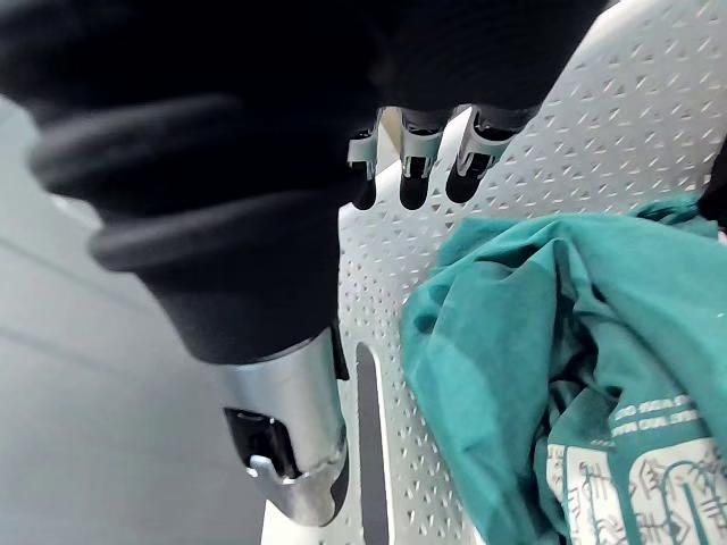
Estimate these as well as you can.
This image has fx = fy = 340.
**How far apart, point to point, are the spot at 316,315 and the spot at 326,270 (millimetres)?**
9 mm

**How far apart, point to point, are the spot at 66,472 and the spot at 243,395 (millimetres)?**
202 mm

**How far apart, point to point, are the spot at 42,410 and the spot at 304,459 (millimetres)?**
199 mm

**100 mm: is the spot at 42,410 farther than that from the camera?**
yes

**Checking: how far is the spot at 236,394 from my camera right now (millimetres)?**
65 mm

**Give me the range from the camera to the spot at 66,472. (Unit: millimetres)**
187 mm

